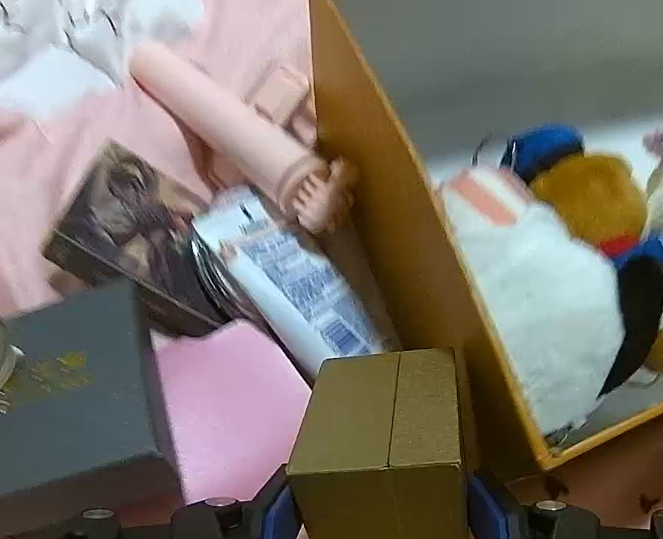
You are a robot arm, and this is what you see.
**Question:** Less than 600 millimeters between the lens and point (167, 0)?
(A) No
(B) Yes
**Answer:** B

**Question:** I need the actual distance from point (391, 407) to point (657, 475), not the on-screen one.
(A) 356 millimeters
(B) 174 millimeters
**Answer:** B

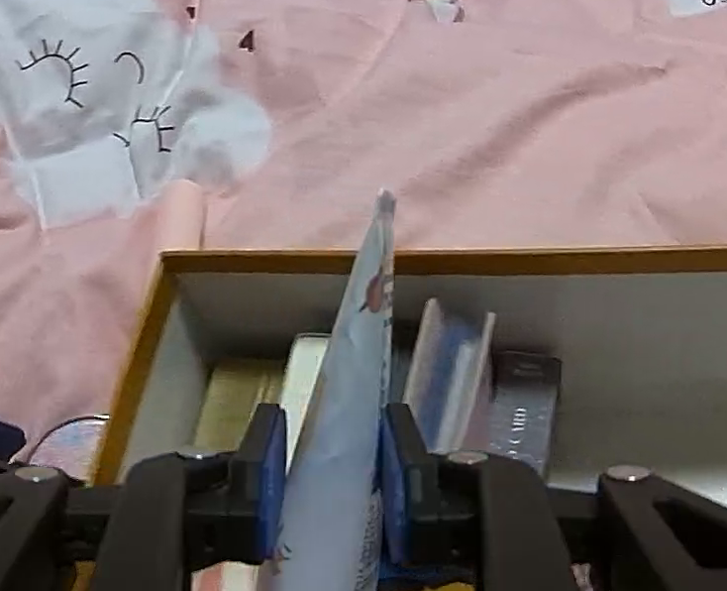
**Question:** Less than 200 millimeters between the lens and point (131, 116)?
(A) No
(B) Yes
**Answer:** A

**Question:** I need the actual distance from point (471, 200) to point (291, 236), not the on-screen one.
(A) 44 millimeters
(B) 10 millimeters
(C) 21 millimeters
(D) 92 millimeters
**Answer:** D

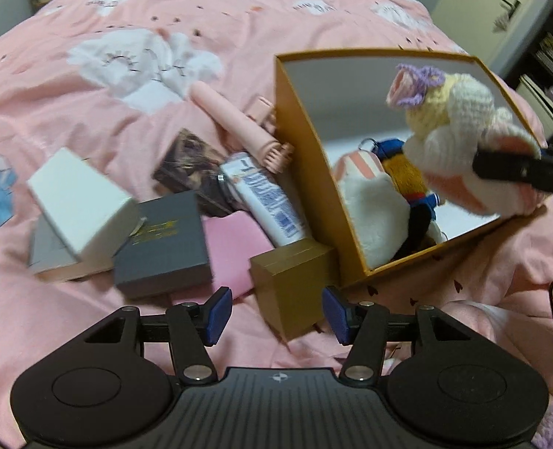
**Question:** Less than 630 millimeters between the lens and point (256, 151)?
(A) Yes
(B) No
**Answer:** A

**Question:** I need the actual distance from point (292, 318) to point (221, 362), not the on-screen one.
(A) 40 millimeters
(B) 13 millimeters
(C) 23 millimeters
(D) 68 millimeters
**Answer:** D

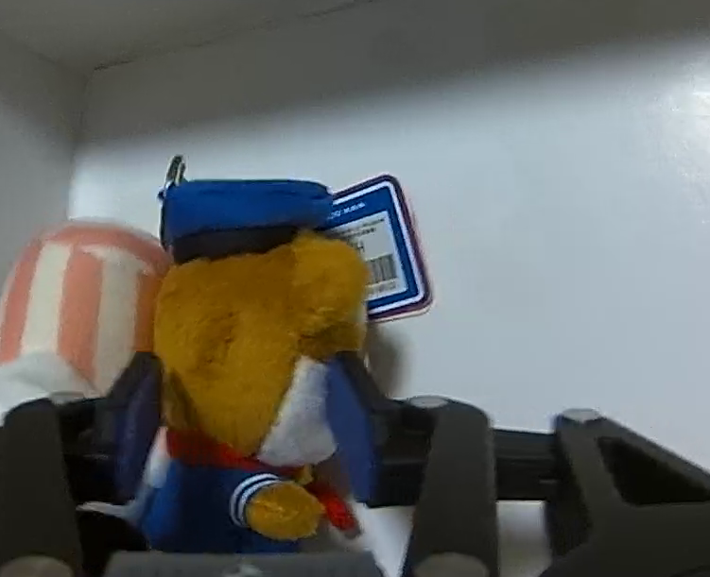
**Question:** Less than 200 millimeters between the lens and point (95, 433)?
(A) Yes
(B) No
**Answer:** A

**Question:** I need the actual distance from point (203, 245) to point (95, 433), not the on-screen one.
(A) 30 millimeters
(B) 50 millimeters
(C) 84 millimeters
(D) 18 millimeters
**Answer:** C

